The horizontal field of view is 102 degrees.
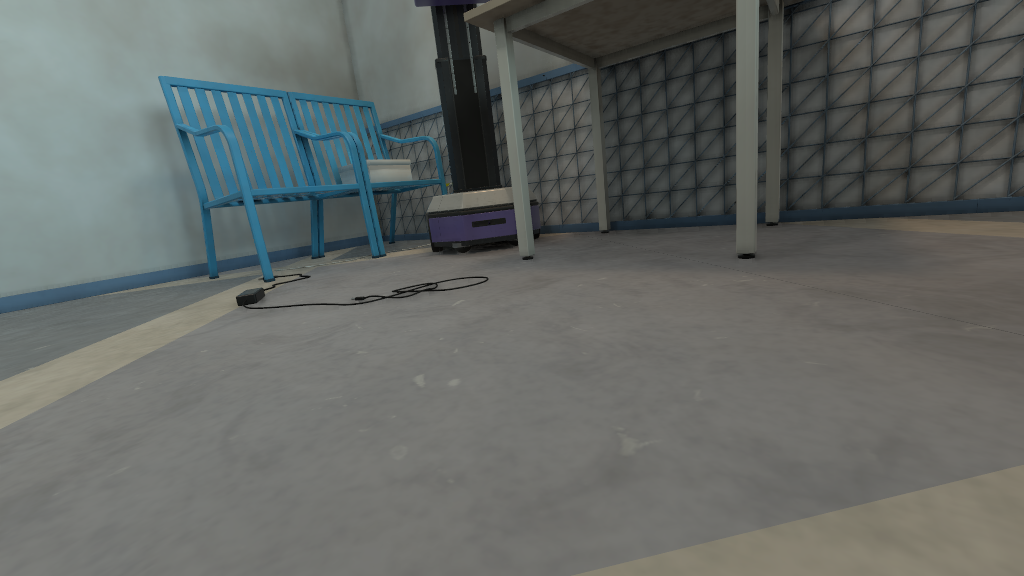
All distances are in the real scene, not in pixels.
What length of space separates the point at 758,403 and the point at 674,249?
94.2 centimetres

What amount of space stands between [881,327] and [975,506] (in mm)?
343

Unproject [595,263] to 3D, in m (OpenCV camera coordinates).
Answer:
(0.237, -0.070, 1.195)

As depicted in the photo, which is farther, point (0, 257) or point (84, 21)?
point (84, 21)

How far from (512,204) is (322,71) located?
176.4cm

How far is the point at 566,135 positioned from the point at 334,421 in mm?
1841

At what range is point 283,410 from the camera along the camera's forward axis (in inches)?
19.55

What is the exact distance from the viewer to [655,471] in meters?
0.32

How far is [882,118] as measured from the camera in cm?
136.5

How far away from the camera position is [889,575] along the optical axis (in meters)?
0.22

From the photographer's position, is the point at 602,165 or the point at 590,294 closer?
the point at 590,294

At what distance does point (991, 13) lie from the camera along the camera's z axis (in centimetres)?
118.6

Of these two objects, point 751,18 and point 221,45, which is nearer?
point 751,18

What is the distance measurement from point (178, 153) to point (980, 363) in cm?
273.1

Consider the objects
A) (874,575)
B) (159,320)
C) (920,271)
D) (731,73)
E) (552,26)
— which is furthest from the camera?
(731,73)

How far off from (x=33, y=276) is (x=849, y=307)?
8.596 ft

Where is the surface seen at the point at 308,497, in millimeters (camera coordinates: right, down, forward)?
(-162, 167, 336)

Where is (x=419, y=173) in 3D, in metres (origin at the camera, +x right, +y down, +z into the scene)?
(-0.580, -0.718, 2.642)

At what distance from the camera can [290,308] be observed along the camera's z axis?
1072 millimetres

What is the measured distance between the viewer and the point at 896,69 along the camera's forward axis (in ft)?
4.33

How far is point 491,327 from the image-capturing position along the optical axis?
0.72m

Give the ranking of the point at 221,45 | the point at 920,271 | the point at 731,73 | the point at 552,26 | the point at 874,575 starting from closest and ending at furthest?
the point at 874,575
the point at 920,271
the point at 552,26
the point at 731,73
the point at 221,45

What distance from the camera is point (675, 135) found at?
1735 millimetres
